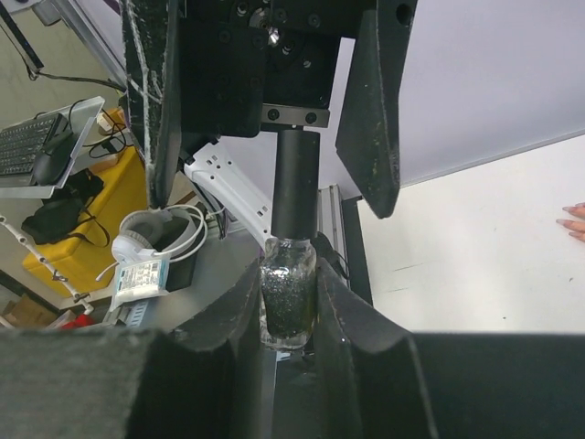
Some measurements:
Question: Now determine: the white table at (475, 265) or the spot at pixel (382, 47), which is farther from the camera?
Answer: Given the white table at (475, 265) and the spot at pixel (382, 47), the farther one from the lens is the white table at (475, 265).

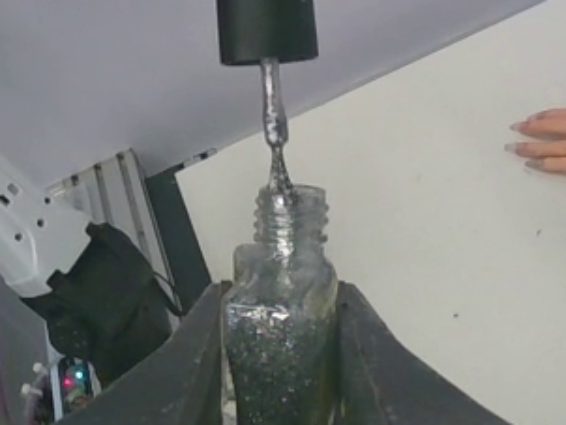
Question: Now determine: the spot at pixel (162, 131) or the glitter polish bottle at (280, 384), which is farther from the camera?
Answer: Given the spot at pixel (162, 131) and the glitter polish bottle at (280, 384), the farther one from the lens is the spot at pixel (162, 131).

